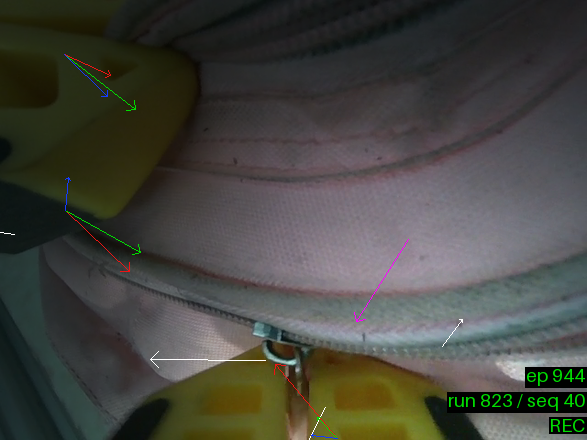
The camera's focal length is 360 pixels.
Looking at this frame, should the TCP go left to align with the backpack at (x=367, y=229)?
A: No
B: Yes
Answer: A
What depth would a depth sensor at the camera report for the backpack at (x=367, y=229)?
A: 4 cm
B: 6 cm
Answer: B
